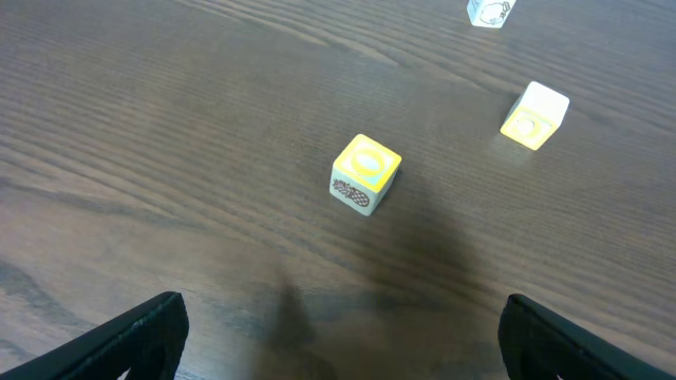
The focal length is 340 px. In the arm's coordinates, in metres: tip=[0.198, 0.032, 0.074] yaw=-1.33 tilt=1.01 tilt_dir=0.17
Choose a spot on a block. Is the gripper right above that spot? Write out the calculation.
Block: pixel (367, 163)
Spot straight below the gripper: (319, 349)
Offset right in the picture ≈ 0.021 m
Offset up in the picture ≈ 0.092 m
Picture right, in the arm's axes = (cos(yaw), sin(yaw)) = (cos(-1.33), sin(-1.33)) = (0.238, -0.971)
Picture up, in the arm's axes = (-sin(yaw), cos(yaw)) = (0.971, 0.238)
Move = offset right * picture right + offset up * picture up = 0.021 * (0.238, -0.971) + 0.092 * (0.971, 0.238) = (0.094, 0.002) m
New position = tip + move = (0.198, 0.032) + (0.094, 0.002) = (0.292, 0.034) m
Length of the move = sqrt(0.094^2 + 0.002^2) = 0.094 m
Lined up (within 0.02 m)? 0.094 >= 0.02, so no
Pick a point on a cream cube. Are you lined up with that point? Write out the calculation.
Cream cube: pixel (493, 16)
Spot straight below the gripper: (319, 349)
Offset right in the picture ≈ 0.148 m
Offset up in the picture ≈ 0.281 m
Picture right, in the arm's axes = (cos(yaw), sin(yaw)) = (cos(-1.33), sin(-1.33)) = (0.238, -0.971)
Picture up, in the arm's axes = (-sin(yaw), cos(yaw)) = (0.971, 0.238)
Move = offset right * picture right + offset up * picture up = 0.148 * (0.238, -0.971) + 0.281 * (0.971, 0.238) = (0.308, -0.077) m
New position = tip + move = (0.198, 0.032) + (0.308, -0.077) = (0.506, -0.045) m
Length of the move = sqrt(0.308^2 + (-0.077)^2) = 0.317 m
Lined up (within 0.02 m)? 0.317 >= 0.02, so no
